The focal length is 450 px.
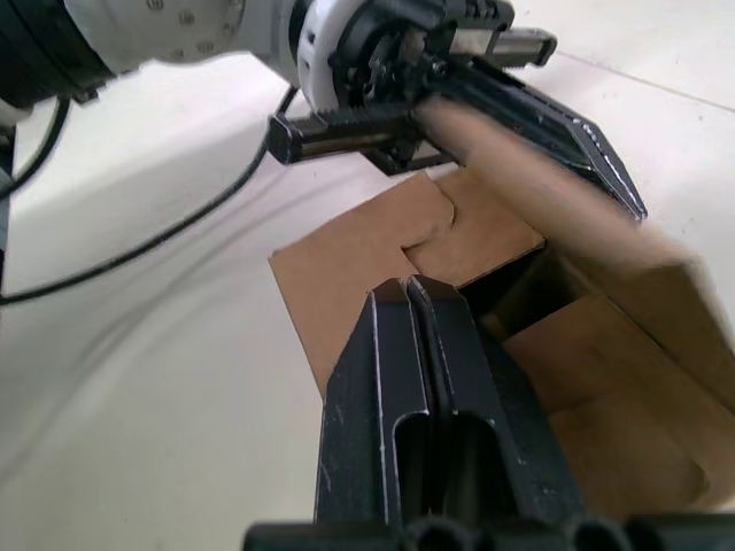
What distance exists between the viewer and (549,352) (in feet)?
0.32

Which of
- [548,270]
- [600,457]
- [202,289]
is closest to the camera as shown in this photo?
[600,457]

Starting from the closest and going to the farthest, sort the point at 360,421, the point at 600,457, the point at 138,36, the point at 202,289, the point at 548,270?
1. the point at 360,421
2. the point at 600,457
3. the point at 548,270
4. the point at 138,36
5. the point at 202,289

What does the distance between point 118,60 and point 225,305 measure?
0.366 ft

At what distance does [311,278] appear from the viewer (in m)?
0.12

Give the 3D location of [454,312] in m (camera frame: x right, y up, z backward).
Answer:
(0.015, -0.006, -0.079)

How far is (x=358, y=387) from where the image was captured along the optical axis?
0.213ft

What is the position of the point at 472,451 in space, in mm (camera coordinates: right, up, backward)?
(14, -23, -60)

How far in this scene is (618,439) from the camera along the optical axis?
85 mm

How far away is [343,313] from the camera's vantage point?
114 millimetres

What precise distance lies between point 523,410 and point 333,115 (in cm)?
10.5

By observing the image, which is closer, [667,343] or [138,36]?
[667,343]

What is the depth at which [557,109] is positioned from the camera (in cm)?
12.2

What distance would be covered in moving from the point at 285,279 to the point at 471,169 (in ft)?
0.20

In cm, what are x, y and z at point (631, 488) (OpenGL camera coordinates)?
(4.8, -3.8, -8.1)

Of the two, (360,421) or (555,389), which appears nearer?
(360,421)

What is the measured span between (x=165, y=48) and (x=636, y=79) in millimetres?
258

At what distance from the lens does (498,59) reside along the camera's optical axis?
159 mm

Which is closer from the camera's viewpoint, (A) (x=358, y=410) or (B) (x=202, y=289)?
(A) (x=358, y=410)

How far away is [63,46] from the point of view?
0.16m

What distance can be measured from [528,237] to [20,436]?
0.737 feet

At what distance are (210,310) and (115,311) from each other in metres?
0.06

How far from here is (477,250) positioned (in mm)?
115
